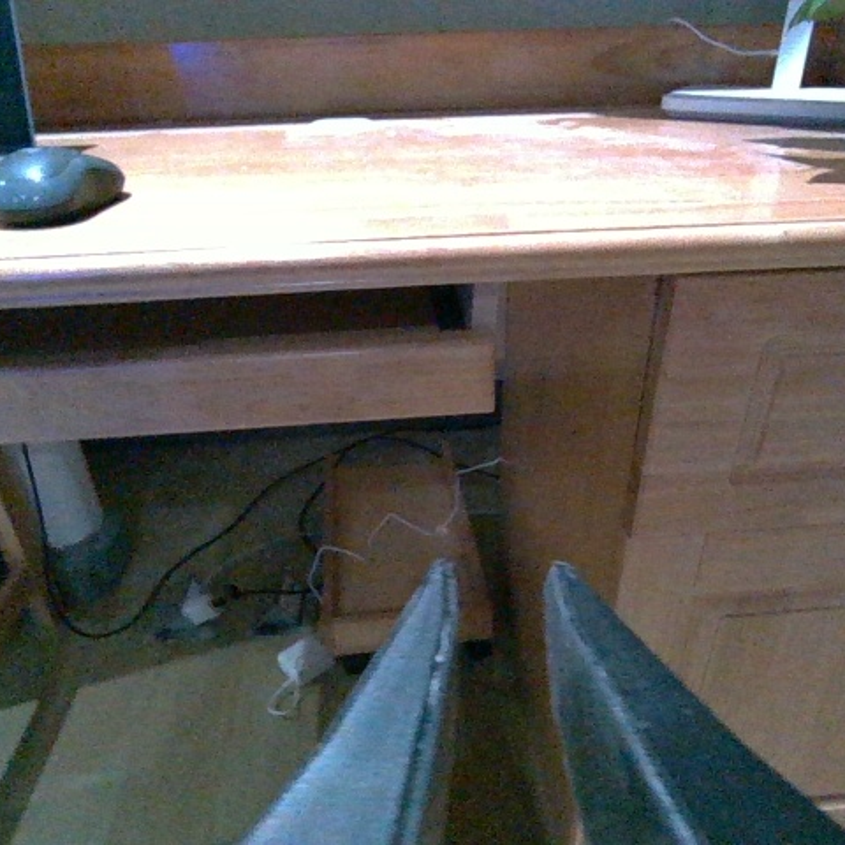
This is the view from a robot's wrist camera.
<question>Would the hand remain short of the dark grey mouse following a 10 cm forward move along its axis?</question>
<answer>Yes.</answer>
<question>Is the target, the dark grey mouse, left or right of where the fingers are? Reply in plain English.</question>
<answer>To center on the dark grey mouse, the arm must translate left.</answer>
